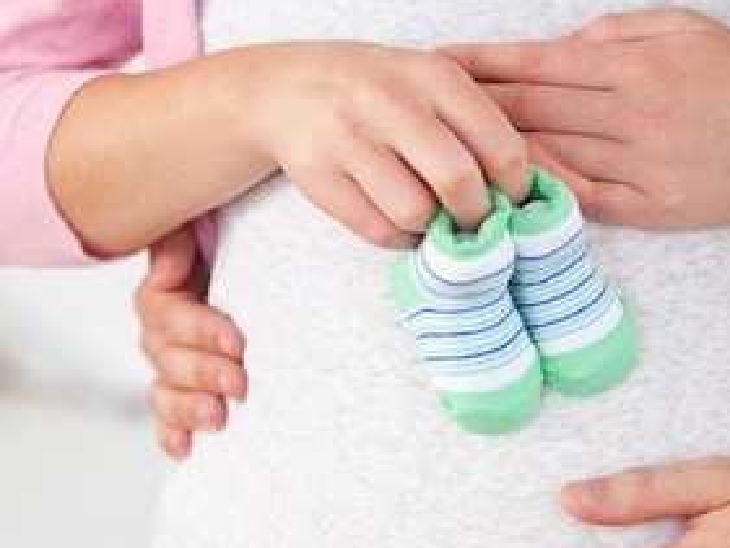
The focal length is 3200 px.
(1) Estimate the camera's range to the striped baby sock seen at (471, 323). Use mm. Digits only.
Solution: 1248
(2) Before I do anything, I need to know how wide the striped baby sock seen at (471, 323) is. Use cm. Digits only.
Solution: 4.1
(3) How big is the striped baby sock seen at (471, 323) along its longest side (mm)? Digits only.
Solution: 90
